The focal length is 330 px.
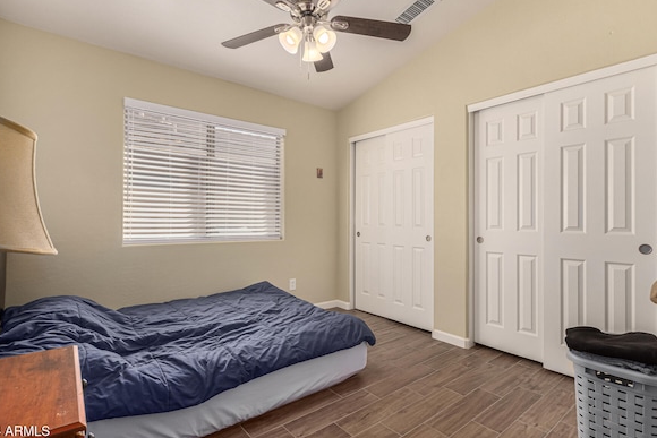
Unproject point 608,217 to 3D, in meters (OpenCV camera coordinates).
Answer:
(1.91, -0.01, 2.26)

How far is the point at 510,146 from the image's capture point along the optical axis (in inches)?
110

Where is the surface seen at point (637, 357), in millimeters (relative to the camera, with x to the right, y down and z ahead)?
(1385, 618, 1500)

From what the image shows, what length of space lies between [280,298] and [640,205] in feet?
9.16

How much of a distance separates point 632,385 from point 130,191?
3.59 meters

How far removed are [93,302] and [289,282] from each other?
1952 millimetres

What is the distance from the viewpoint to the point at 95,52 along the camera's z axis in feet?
9.11

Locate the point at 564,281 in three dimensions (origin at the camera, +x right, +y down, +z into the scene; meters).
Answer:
(1.75, 0.46, 2.47)

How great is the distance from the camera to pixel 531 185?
268 centimetres

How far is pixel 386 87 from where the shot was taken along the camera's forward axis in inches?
146

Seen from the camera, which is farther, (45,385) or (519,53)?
(519,53)

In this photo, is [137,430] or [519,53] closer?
[137,430]

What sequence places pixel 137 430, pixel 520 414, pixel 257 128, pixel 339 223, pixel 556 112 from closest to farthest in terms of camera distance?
pixel 137 430 < pixel 520 414 < pixel 556 112 < pixel 257 128 < pixel 339 223

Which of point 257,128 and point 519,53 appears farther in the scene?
point 257,128

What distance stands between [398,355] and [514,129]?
215 cm

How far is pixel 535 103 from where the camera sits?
2646 mm

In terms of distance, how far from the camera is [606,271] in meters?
2.28

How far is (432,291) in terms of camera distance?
3338 mm

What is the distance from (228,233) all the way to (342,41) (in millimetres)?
2223

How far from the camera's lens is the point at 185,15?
2.55 metres

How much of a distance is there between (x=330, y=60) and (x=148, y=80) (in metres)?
1.76

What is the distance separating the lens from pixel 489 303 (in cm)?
295

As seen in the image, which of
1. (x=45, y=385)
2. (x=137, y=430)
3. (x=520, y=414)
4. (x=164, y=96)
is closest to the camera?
(x=45, y=385)
